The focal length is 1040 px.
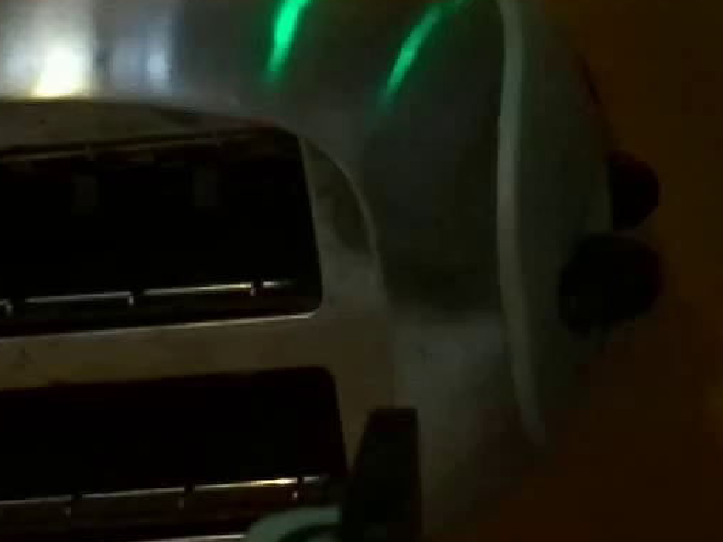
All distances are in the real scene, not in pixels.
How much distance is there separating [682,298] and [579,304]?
17.5cm

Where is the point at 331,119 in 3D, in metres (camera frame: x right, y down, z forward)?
(-0.005, -0.029, 0.201)

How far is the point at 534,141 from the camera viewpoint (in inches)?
8.57

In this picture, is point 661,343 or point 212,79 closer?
point 212,79

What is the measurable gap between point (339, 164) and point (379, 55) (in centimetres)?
2.9

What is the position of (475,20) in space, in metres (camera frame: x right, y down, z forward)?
(0.026, -0.057, 0.237)

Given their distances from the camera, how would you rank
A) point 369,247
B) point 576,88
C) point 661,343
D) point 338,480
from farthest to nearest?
point 661,343, point 576,88, point 338,480, point 369,247

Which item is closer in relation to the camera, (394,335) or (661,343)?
(394,335)

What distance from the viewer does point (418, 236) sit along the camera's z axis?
0.672 feet

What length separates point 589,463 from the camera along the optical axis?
0.405 metres

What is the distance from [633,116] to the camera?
1.190 ft

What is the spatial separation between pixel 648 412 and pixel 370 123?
23.7 centimetres

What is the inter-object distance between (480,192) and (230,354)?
61mm

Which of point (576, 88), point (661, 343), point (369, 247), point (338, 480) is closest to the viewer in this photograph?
point (369, 247)

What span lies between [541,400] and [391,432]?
0.080 metres

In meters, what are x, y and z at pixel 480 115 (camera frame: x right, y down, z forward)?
(0.025, -0.033, 0.216)

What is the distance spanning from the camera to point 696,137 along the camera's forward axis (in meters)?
0.361

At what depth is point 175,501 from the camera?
0.240 m

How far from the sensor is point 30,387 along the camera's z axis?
235mm

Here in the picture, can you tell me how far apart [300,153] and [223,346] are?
4.3 centimetres

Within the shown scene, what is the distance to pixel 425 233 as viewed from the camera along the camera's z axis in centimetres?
20.5

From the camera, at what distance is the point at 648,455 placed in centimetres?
40.1

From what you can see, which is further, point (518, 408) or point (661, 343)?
point (661, 343)
